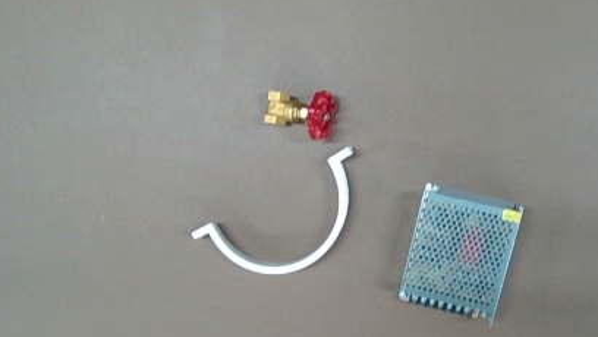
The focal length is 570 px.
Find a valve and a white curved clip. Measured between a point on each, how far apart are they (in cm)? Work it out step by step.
Valve: at (285, 112), depth ≈ 59.6 cm
White curved clip: at (213, 230), depth ≈ 62.3 cm
Difference in the image plane ≈ 14.9 cm
Depth difference = 62.3 - 59.6 = 2.7 cm
Distance = sqrt(difference in the image plane^2 + depth difference^2) = sqrt(14.9^2 + 2.7^2) = 15.1 cm
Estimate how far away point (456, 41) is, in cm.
59.4
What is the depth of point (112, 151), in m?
0.645
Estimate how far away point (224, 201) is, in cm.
64.0
